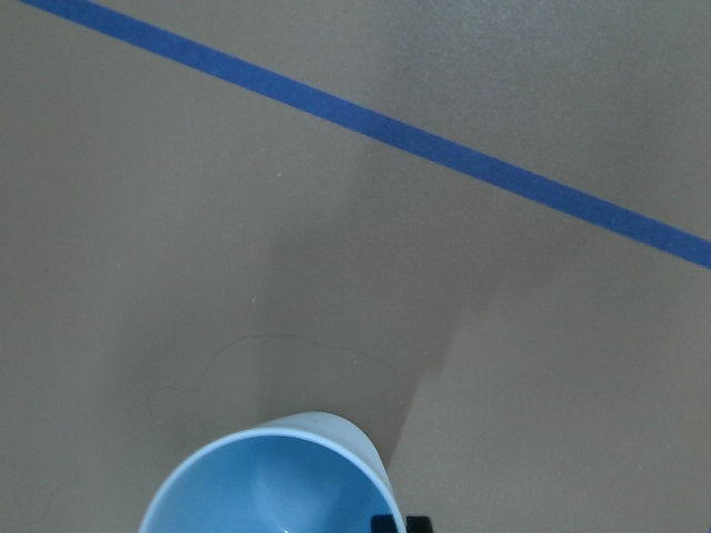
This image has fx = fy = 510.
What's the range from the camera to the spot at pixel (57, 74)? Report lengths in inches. 8.3
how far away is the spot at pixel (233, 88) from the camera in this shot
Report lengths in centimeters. 20.7
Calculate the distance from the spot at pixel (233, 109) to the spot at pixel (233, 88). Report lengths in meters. 0.008
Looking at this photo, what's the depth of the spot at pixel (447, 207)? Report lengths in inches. 8.2
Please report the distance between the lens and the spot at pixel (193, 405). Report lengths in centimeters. 22.1
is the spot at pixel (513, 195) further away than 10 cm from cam yes
